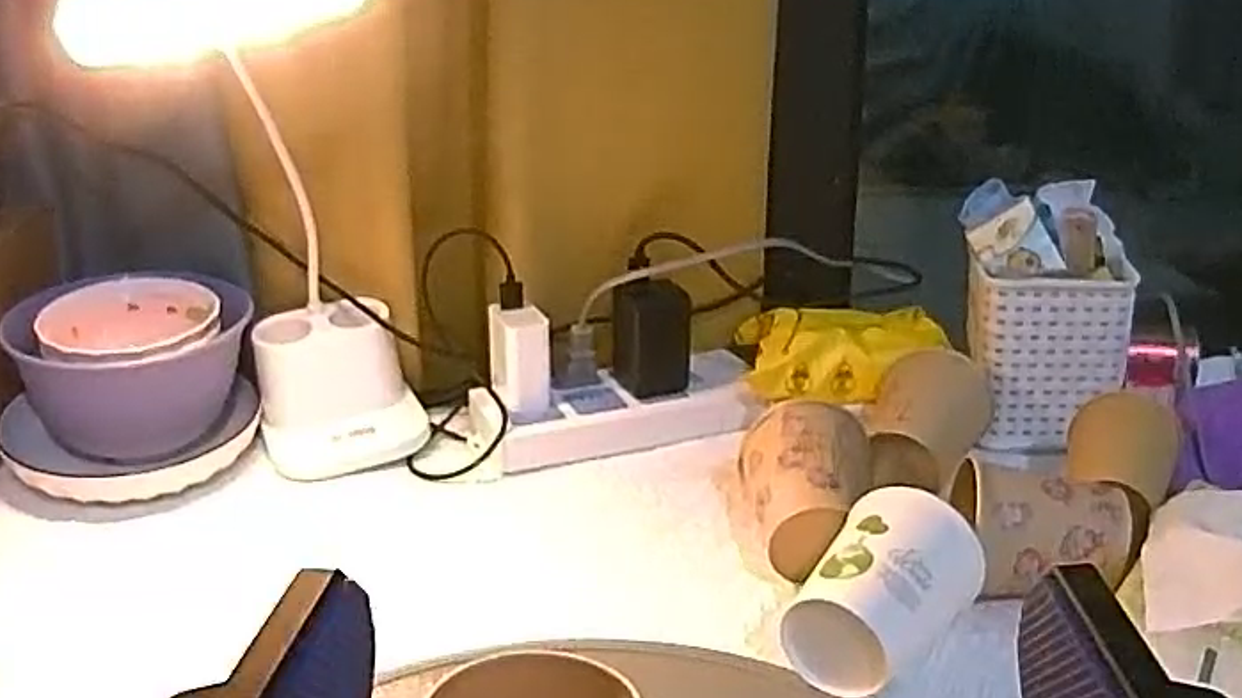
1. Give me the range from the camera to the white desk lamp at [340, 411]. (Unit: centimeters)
approximately 66.1 cm
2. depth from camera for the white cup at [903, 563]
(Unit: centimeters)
approximately 45.1 cm
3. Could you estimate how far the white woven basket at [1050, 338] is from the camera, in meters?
approximately 0.645 m
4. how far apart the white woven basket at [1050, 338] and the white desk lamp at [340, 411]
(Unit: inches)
approximately 17.4 in
